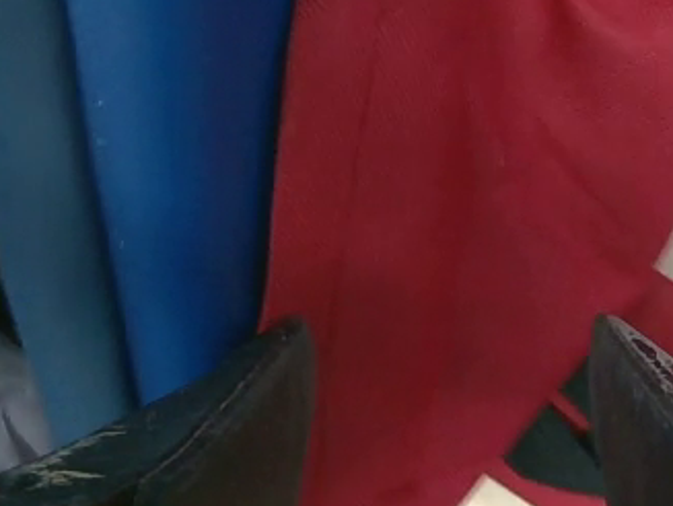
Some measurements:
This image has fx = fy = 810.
distance from the spot at (91,256) to the spot at (406,5)? Give it in cm. Leave out the unit.
=> 7.3
Please tell me whether the spot at (406,5) or the spot at (490,223) is farther from the camera.
=> spot at (490,223)
How far is the spot at (639,301) from me, looking through this camera? Give it in cm. Leave out the unit.
=> 21.2
Let me know the depth of the spot at (410,358). Give it in cm. Leave out the unit.
=> 18.6
farther from camera: the spot at (338,208) or the spot at (46,309)?
=> spot at (338,208)
Depth to the spot at (91,256), please. Give it in cm. Leave out the unit.
=> 12.9
